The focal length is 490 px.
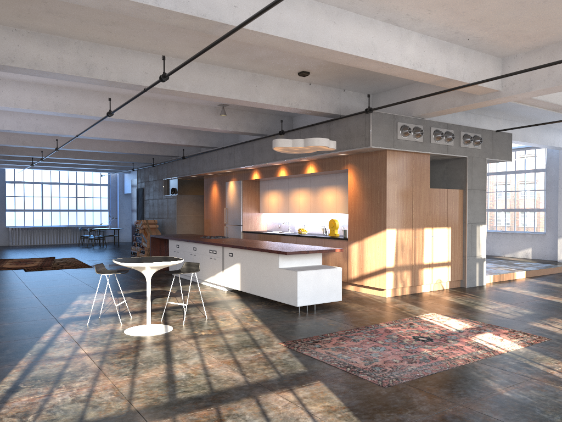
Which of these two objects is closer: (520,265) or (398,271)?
(398,271)

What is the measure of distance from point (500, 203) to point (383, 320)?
11.8m

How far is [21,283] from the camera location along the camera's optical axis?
1076cm

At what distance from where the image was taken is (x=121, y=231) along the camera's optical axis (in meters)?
25.1

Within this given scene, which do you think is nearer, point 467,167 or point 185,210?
point 467,167

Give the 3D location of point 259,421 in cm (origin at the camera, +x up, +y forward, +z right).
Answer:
(-151, 369, -32)

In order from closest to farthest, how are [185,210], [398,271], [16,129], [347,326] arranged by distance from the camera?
[347,326]
[398,271]
[16,129]
[185,210]

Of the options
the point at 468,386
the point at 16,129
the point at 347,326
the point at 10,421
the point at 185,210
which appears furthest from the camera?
the point at 185,210

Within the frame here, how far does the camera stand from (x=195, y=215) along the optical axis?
16502 mm

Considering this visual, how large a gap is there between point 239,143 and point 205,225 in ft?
13.4

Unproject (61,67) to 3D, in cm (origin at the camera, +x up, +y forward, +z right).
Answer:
(210, 662, -328)

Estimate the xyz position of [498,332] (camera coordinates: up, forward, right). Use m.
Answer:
(-1.44, 6.32, 2.56)

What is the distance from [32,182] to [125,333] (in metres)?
20.1

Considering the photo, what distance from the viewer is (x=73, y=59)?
6.71 m

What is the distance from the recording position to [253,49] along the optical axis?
7.13 metres

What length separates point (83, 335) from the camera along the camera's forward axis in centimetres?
623

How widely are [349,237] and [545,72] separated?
4468 mm

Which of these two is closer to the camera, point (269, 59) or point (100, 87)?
point (269, 59)

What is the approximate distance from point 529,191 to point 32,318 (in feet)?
49.1

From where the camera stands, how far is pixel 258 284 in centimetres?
853

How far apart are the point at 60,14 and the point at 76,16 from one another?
170mm

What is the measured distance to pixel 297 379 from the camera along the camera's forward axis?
4583 mm

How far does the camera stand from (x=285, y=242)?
11.6m
